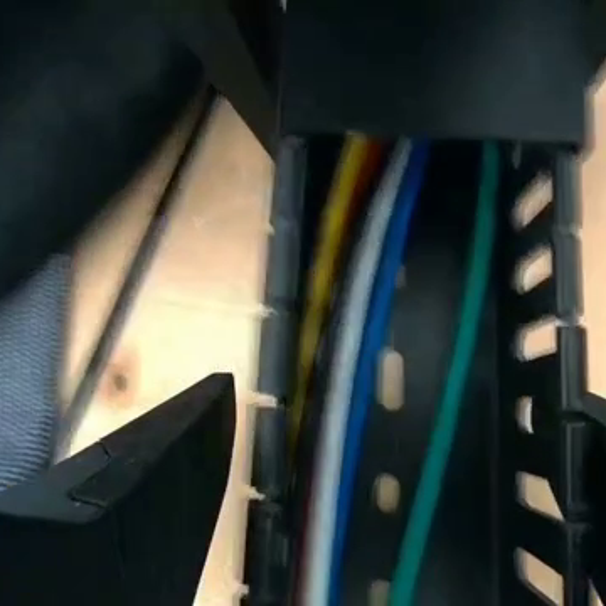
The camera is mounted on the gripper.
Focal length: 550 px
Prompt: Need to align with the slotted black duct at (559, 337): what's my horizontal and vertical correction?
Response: The move is 0.026 m to the right and 0.020 m up.

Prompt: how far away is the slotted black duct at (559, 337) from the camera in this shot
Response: The depth is 0.091 m.

